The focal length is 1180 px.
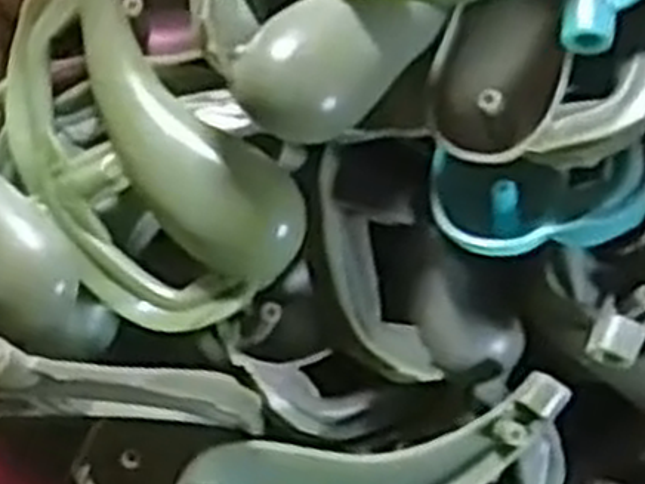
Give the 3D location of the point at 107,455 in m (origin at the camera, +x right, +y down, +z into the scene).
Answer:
(-0.038, 0.037, 0.202)

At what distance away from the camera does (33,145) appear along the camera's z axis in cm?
20.6

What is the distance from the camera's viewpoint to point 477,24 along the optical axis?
0.664 feet

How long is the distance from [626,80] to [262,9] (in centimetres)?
5.6

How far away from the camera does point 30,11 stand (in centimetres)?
20.7

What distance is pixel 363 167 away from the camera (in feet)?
0.70

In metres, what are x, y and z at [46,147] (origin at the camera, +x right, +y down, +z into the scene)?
(-0.049, -0.017, 0.206)

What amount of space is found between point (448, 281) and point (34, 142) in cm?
7.6

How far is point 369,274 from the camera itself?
20.8cm

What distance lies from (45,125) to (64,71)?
0.037 feet

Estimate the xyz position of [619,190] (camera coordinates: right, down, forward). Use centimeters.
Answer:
(4.6, -0.8, 19.8)

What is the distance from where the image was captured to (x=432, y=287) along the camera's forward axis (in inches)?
8.24

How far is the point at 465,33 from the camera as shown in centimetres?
20.2

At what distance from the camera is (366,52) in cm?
18.9

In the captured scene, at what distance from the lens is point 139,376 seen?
183 millimetres
